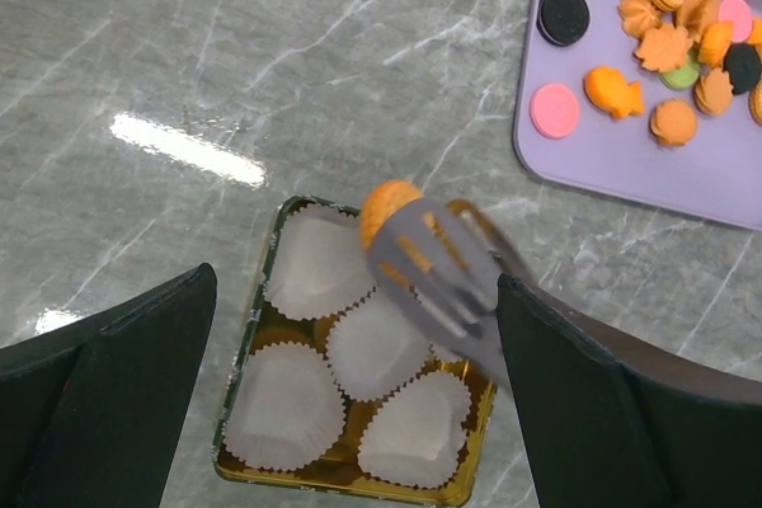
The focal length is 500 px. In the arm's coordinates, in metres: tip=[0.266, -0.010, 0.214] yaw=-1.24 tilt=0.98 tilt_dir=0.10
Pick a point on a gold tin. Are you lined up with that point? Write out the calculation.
Gold tin: at (334, 473)
Spot straight below the gripper: (277, 266)
Error right in the picture ≈ 0.041 m
Error up in the picture ≈ -0.138 m
Picture right, in the arm's axes = (cos(yaw), sin(yaw)) = (cos(-1.24), sin(-1.24)) = (0.325, -0.946)
Picture up, in the arm's axes = (-sin(yaw), cos(yaw)) = (0.946, 0.325)
Move = error right × picture right + error up × picture up = 0.041 × (0.325, -0.946) + (-0.138) × (0.946, 0.325) = (-0.117, -0.084) m
Target = tip + move = (0.266, -0.010) + (-0.117, -0.084) = (0.149, -0.094) m
Length of the move = √((-0.117)² + (-0.084)²) = 0.144 m
Lined up (within 0.02 m)? 0.144 ≥ 0.02, so no
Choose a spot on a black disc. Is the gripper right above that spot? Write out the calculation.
Black disc: at (563, 17)
Spot straight below the gripper: (277, 266)
Error right in the picture ≈ 0.224 m
Error up in the picture ≈ 0.201 m
Picture right, in the arm's axes = (cos(yaw), sin(yaw)) = (cos(-1.24), sin(-1.24)) = (0.325, -0.946)
Picture up, in the arm's axes = (-sin(yaw), cos(yaw)) = (0.946, 0.325)
Move = error right × picture right + error up × picture up = 0.224 × (0.325, -0.946) + 0.201 × (0.946, 0.325) = (0.263, -0.147) m
Target = tip + move = (0.266, -0.010) + (0.263, -0.147) = (0.529, -0.157) m
Length of the move = √(0.263² + (-0.147)²) = 0.301 m
Lined up (within 0.02 m)? 0.301 ≥ 0.02, so no
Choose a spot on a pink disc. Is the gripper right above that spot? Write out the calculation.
Pink disc: at (555, 106)
Spot straight below the gripper: (277, 266)
Error right in the picture ≈ 0.221 m
Error up in the picture ≈ 0.130 m
Picture right, in the arm's axes = (cos(yaw), sin(yaw)) = (cos(-1.24), sin(-1.24)) = (0.325, -0.946)
Picture up, in the arm's axes = (-sin(yaw), cos(yaw)) = (0.946, 0.325)
Move = error right × picture right + error up × picture up = 0.221 × (0.325, -0.946) + 0.130 × (0.946, 0.325) = (0.195, -0.167) m
Target = tip + move = (0.266, -0.010) + (0.195, -0.167) = (0.461, -0.177) m
Length of the move = √(0.195² + (-0.167)²) = 0.257 m
Lined up (within 0.02 m)? 0.257 ≥ 0.02, so no
